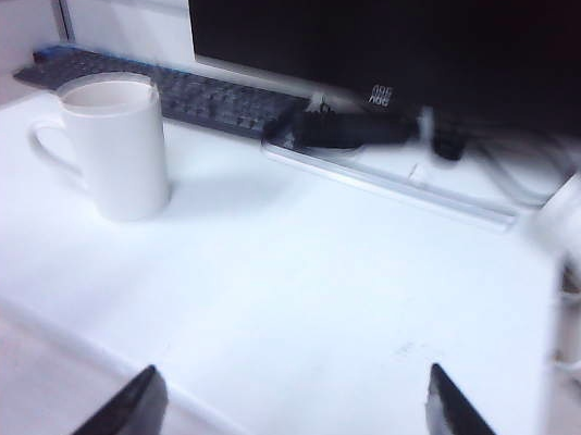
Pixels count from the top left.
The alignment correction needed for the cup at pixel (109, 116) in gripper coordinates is 0.20m left and 0.10m down.
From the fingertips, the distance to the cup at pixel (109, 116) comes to 0.40m.
